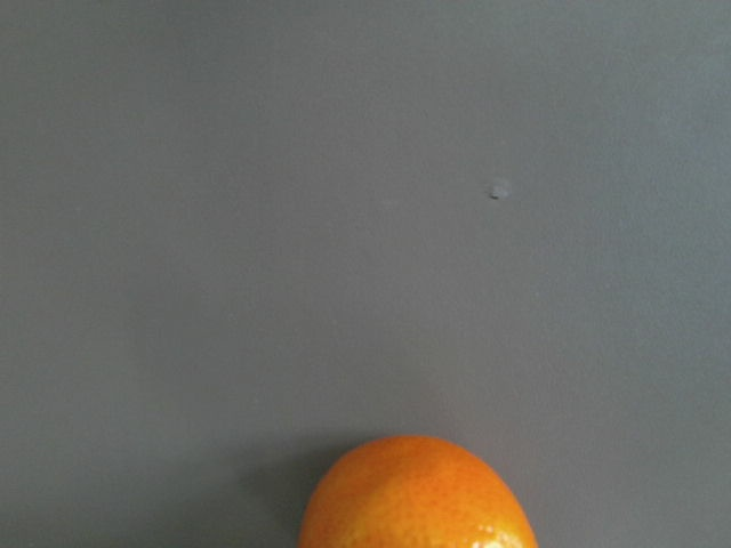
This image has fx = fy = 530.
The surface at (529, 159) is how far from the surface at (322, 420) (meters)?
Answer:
0.11 m
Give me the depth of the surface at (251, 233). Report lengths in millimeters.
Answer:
173 mm
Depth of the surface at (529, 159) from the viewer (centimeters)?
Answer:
17 cm
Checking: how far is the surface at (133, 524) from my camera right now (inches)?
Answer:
7 in
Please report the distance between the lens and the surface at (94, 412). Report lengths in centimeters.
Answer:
18 cm
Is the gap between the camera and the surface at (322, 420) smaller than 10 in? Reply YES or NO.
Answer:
YES
